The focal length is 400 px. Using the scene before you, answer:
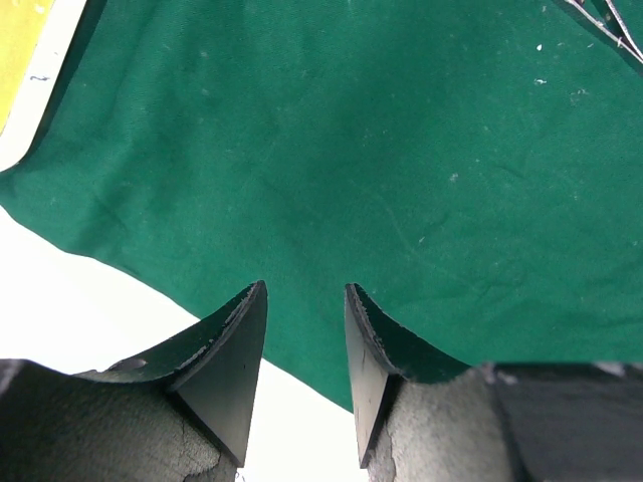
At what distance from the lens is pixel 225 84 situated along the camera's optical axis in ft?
0.651

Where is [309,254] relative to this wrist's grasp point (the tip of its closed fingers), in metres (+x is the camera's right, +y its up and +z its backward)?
(-0.001, 0.012, -0.091)

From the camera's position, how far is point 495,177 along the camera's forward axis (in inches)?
8.73

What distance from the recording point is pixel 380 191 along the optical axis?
22.6 centimetres

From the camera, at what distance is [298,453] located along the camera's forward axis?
0.309 meters

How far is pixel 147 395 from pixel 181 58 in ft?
0.595

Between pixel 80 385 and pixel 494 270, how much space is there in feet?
0.798

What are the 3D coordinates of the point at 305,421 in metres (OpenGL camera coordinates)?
(-0.010, -0.132, -0.296)

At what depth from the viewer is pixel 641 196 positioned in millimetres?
225

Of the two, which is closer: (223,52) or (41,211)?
(223,52)

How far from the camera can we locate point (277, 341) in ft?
0.869

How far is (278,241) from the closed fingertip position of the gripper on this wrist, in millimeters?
92

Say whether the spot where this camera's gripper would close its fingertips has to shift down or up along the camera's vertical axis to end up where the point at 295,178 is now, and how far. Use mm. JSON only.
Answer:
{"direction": "up", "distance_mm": 55}

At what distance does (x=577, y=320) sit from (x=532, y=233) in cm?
7.5

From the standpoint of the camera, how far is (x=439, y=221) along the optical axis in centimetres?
23.2

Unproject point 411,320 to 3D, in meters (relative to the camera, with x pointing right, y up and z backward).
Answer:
(0.060, -0.049, -0.258)

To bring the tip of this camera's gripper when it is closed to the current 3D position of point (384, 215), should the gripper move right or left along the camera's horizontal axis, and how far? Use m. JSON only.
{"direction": "right", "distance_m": 0.043}

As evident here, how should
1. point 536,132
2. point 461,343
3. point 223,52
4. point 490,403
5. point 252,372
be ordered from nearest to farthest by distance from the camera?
1. point 490,403
2. point 252,372
3. point 223,52
4. point 536,132
5. point 461,343

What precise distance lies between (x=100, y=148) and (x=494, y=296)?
246 millimetres

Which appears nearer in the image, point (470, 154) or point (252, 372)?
point (252, 372)

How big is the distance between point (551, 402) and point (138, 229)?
23.9 centimetres

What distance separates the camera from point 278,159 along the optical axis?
0.219 metres

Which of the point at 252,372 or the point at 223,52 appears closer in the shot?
the point at 252,372

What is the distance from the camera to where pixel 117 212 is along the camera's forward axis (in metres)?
0.223

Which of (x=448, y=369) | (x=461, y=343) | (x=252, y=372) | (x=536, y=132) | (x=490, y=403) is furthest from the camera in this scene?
(x=461, y=343)

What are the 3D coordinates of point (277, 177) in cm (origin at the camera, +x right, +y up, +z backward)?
(-2.3, 3.8, -22.3)

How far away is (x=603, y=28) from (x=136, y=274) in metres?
0.288
